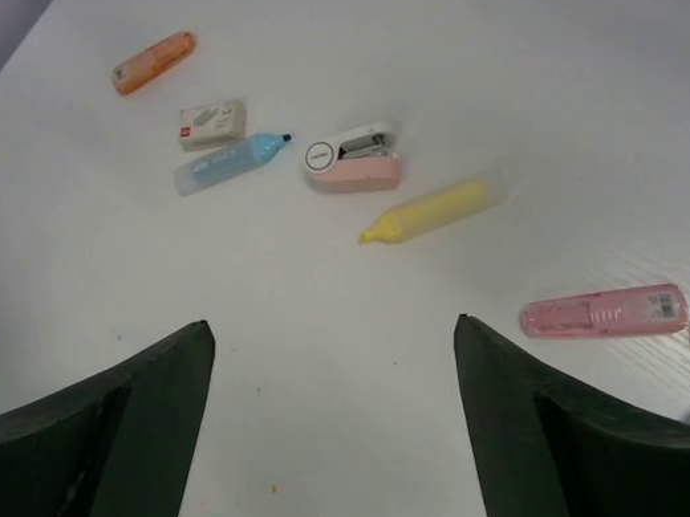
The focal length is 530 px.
How far away does pixel (x=105, y=493) sit from the point where this was shot, in cm? -> 8.5
Which would the camera see as farther away: pixel (x=122, y=398) or pixel (x=400, y=332)? -> pixel (x=400, y=332)
Depth estimate for pixel (x=276, y=112), please. Give it in cm. -> 41.9
